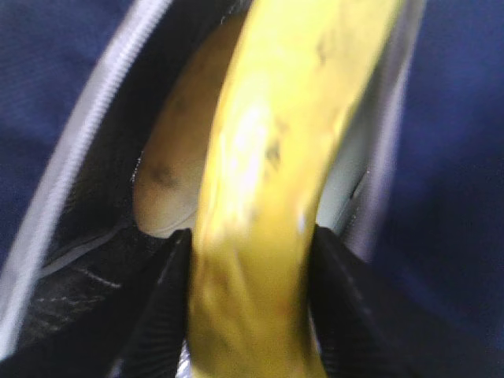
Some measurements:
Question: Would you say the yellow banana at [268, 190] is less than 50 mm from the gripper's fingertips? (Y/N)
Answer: Y.

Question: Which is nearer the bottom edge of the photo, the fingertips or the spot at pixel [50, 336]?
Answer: The spot at pixel [50, 336].

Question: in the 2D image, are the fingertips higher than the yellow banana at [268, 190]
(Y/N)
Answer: N.

